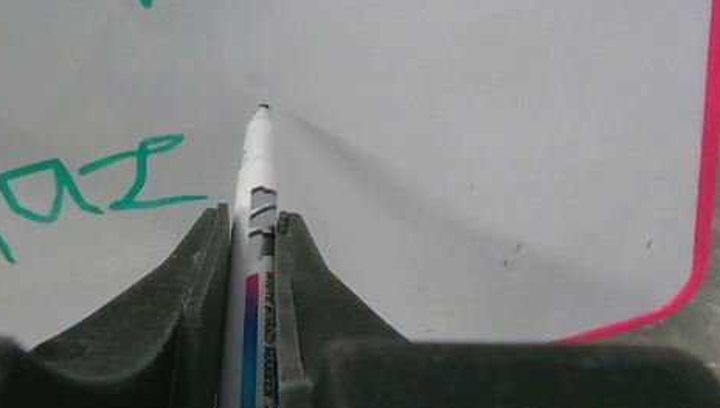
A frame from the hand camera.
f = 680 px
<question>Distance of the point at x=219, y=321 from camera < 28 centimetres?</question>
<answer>Yep</answer>
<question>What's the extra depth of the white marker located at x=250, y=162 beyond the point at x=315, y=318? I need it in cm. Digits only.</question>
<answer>7.3</answer>
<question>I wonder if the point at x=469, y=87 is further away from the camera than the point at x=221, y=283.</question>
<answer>Yep</answer>
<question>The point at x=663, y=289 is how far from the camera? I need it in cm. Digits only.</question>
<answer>28.4</answer>
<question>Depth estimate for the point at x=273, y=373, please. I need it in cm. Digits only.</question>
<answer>10.7</answer>
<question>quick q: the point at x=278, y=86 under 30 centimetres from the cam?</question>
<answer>Yep</answer>
